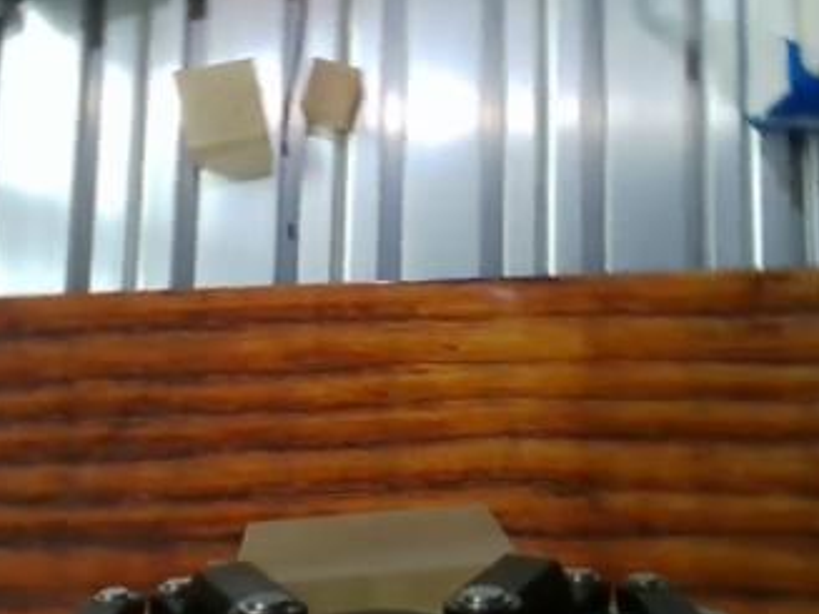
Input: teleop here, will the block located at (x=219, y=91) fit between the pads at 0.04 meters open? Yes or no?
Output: yes
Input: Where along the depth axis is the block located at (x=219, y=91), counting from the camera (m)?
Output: 0.417 meters
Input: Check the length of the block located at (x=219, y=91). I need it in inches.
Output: 1.7 inches
